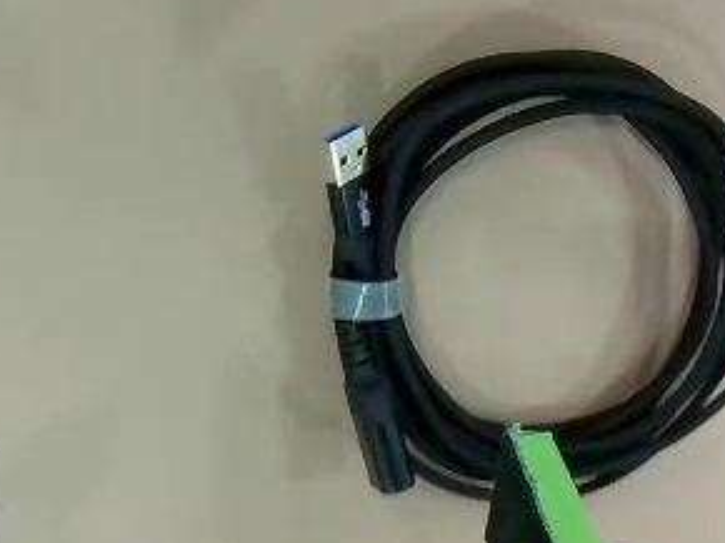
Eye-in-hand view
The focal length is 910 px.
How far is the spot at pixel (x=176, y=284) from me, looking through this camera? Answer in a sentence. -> The distance from the camera to the spot at pixel (x=176, y=284) comes out to 24.8 cm.
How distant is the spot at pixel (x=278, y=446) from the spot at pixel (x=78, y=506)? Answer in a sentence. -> The straight-line distance between the spot at pixel (x=78, y=506) and the spot at pixel (x=278, y=446) is 6.5 cm.
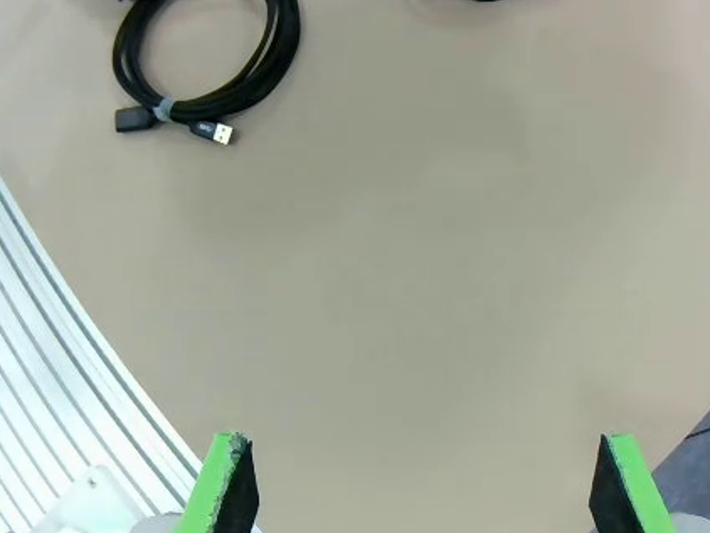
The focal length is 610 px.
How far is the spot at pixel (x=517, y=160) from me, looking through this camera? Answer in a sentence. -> The distance from the camera to the spot at pixel (x=517, y=160) comes out to 39.0 cm.
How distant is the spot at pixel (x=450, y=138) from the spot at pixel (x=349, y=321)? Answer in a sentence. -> The straight-line distance between the spot at pixel (x=349, y=321) and the spot at pixel (x=450, y=138) is 13.9 cm.
